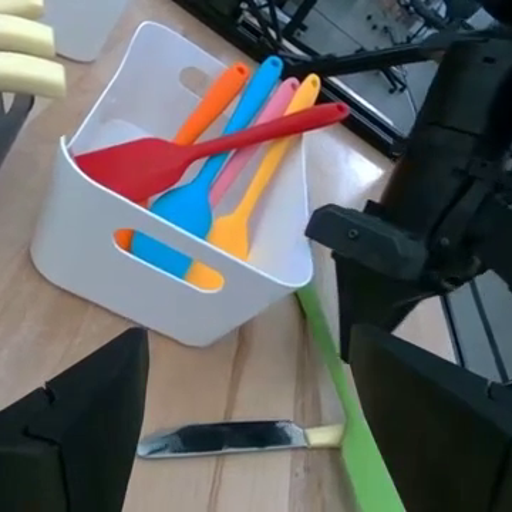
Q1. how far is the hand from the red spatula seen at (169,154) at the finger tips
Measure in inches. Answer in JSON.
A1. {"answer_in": 7.9}

